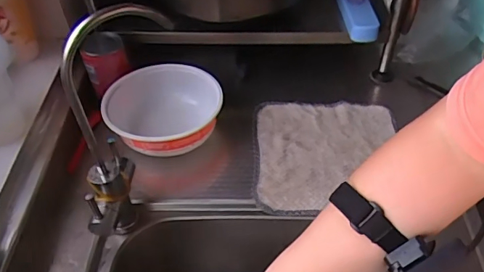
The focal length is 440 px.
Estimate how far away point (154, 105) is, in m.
0.630
